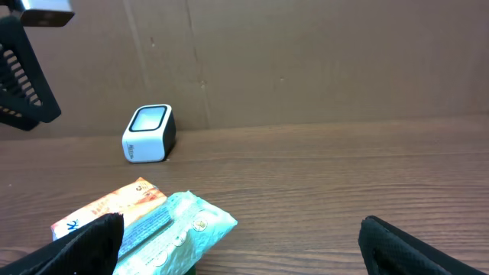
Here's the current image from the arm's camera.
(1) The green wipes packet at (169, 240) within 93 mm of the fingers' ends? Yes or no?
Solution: No.
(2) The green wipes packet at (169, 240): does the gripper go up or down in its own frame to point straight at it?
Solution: Down.
